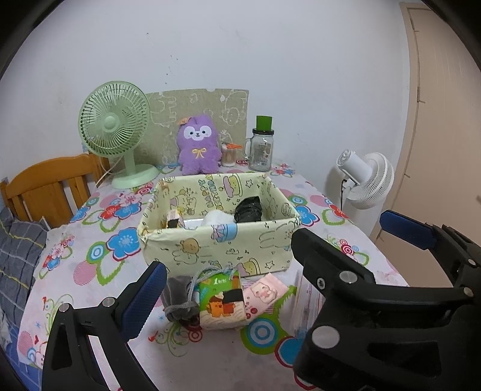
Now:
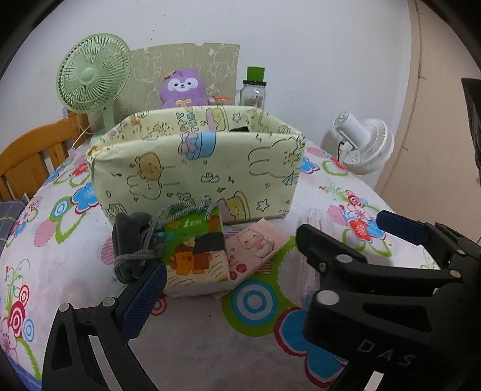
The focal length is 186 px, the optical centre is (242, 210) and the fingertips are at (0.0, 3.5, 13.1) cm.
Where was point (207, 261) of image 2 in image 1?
[232, 308]
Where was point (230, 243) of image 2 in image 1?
[246, 293]
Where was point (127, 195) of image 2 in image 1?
[172, 261]
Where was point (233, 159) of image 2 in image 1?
[248, 239]
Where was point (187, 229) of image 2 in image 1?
[216, 286]
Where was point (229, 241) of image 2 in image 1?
[245, 291]
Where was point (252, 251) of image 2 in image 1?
[261, 299]
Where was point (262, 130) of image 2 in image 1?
[269, 204]
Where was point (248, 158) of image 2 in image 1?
[259, 238]
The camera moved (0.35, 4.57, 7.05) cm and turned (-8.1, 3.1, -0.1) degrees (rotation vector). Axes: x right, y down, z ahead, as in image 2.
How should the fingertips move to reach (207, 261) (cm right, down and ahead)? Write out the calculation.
Match in image 1: (232, 308)
Lens distortion: large, but it has little effect on this depth
Corrected for the turn = (232, 308) rotated by (8.1, -3.1, 0.1) degrees = (223, 277)
Parallax in x = 223 − 207 = 16 px
Pixels from centre = 223 − 242 = -19 px
Depth = (focal length × move right − pixels from centre × move ahead) / parallax = (186 × 0.35 − (-19) × 7.05) / 16 = (65.1 − (-133.95)) / 16 = 199.05 / 16 = 12.4 cm
Right of the camera ≈ -2.5 cm
Down from the camera ≈ 3.6 cm
From the fingertips = (right, down, depth) − fingertips = (-2.5, 3.6, 12.4) − (0.0, 3.5, 13.1) = (-2.5, 0.1, -0.7) cm
Would the fingertips close on that exact spot? maybe
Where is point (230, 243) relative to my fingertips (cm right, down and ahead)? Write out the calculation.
Match in image 1: (246, 293)
Lens distortion: too large to triangulate
Depth by eye ≈ 17.0 cm
Right of the camera = (x − centre x) × depth / focal length = (230 − 242) × 17.0 / 186 = -1.1 cm
Down from the camera = (y − centre y) × depth / focal length = (243 − 210) × 17.0 / 186 = 3.0 cm
From the fingertips = (right, down, depth) − fingertips = (-1.1, 3.0, 17.0) − (0.0, 3.5, 13.1) = (-1.1, -0.5, 3.9) cm
Would the fingertips close on that exact spot? no
